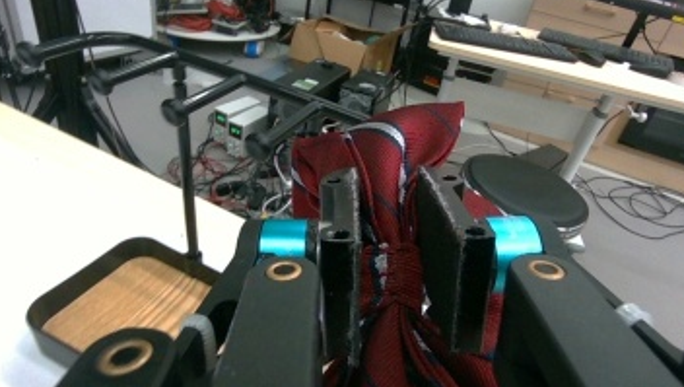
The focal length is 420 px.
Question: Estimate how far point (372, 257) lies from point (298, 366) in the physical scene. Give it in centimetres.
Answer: 5.5 centimetres.

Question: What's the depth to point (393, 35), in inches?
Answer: 99.6 inches.

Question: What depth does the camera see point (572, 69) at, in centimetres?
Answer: 119.0 centimetres.

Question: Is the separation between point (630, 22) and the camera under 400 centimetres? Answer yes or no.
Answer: Yes.

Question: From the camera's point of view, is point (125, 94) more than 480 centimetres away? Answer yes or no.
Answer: No.

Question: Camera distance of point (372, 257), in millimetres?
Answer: 103 millimetres.

